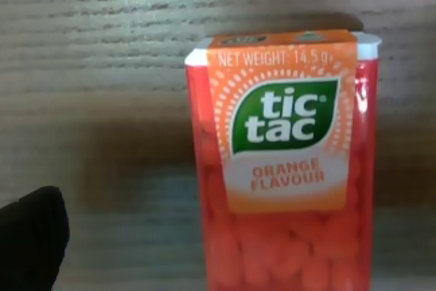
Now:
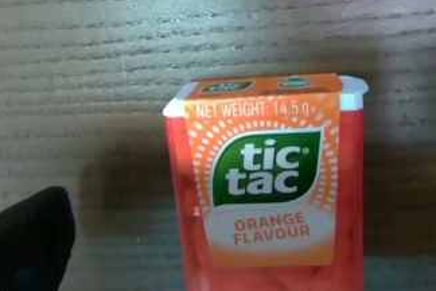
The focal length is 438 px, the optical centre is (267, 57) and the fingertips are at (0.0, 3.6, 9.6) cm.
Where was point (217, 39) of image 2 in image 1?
out of view
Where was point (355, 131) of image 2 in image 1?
[369, 81]
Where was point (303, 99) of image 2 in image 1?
[322, 48]
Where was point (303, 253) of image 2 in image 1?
[317, 198]
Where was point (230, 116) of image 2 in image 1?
[252, 65]
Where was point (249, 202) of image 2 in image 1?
[267, 149]
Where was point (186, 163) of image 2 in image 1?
[207, 112]
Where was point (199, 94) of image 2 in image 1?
[220, 45]
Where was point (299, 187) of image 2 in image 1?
[315, 134]
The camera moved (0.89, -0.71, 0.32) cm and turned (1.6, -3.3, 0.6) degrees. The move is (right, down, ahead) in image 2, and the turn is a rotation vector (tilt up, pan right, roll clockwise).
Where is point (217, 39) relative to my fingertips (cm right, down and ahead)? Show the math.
Match in image 1: out of view, so can't triangulate
Estimated depth: about 9.7 cm
Right of the camera = (x - centre x) * depth / focal length = (217 - 267) * 9.7 / 438 = -1.1 cm
Down from the camera = (y - centre y) * depth / focal length = (39 - 57) * 9.7 / 438 = -0.4 cm
From the fingertips = (right, down, depth) - fingertips = (-1.1, -0.4, 9.7) - (0.0, 3.6, 9.6) = (-1.1, -4.0, 0.1) cm
Would closing now pinch that exact spot? no
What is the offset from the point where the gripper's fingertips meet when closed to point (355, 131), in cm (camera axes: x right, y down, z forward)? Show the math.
Match in image 1: (369, 81)
Lens distortion: small
Corrected for the turn = (369, 81) rotated by (-1.6, 3.3, -0.6) degrees = (397, 93)
Shift in x = 397 - 355 = 42 px
Pixels from centre = 397 - 267 = 130 px
Depth = (focal length * move right - pixels from centre * move ahead) / shift = (438 * 0.89 - 130 * 0.32) / 42 = (389.82 - 41.6) / 42 = 348.22 / 42 = 8.3 cm
Right of the camera = (x - centre x) * depth / focal length = (355 - 267) * 8.3 / 438 = 1.7 cm
Down from the camera = (y - centre y) * depth / focal length = (131 - 57) * 8.3 / 438 = 1.4 cm
From the fingertips = (right, down, depth) - fingertips = (1.7, 1.4, 8.3) - (0.0, 3.6, 9.6) = (1.7, -2.2, -1.3) cm
Would closing now pinch that exact spot? no
